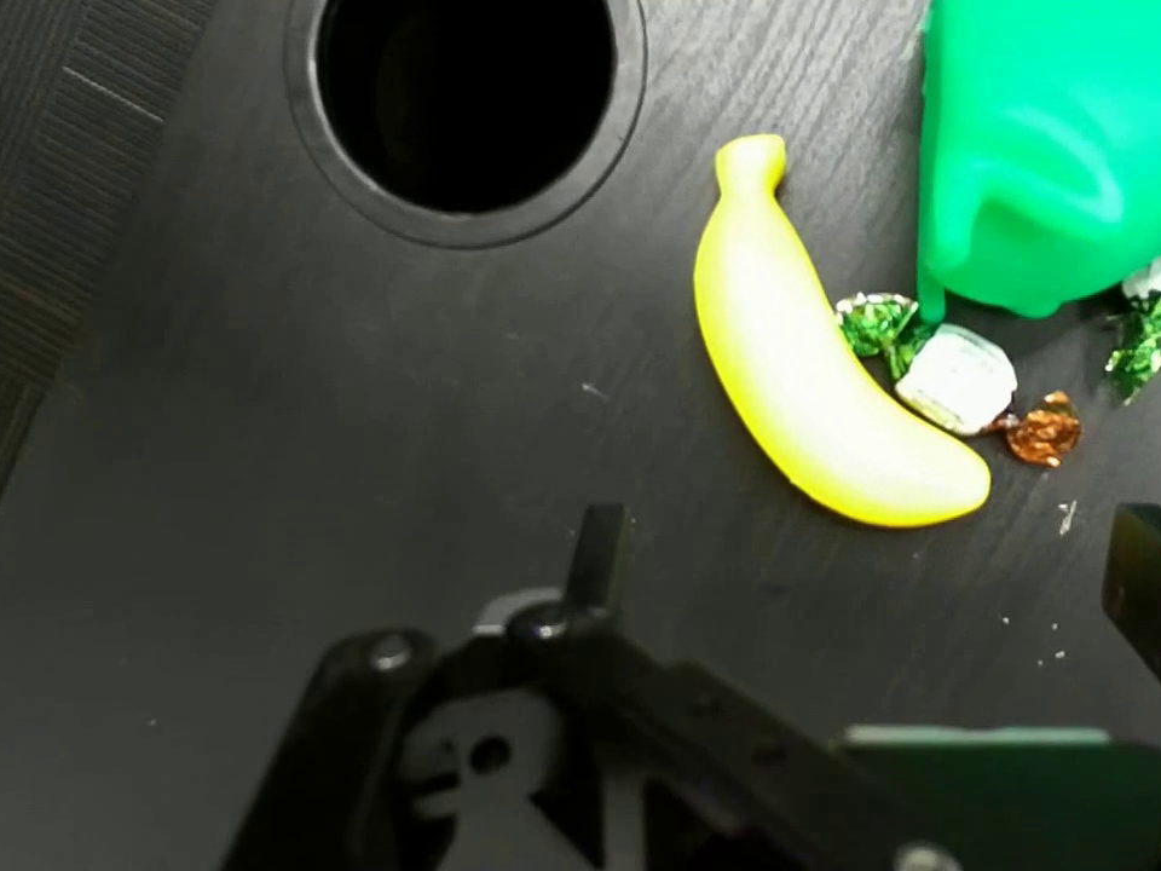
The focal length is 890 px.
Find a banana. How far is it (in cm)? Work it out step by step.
Pixel: (856, 451)
Endpoints: (716, 206), (916, 525)
Size in pixels = sqrt((916 - 716)^2 + (525 - 206)^2) = 377 px
Real size ≈ 8.7 cm
Distance = focal length * real size / size in pixels = 890 * 8.7 / 377 = 20.5 cm
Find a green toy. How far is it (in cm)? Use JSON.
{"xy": [1147, 122], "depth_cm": 14.9}
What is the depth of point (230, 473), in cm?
22.8
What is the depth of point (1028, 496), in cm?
21.3
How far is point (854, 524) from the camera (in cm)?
21.7
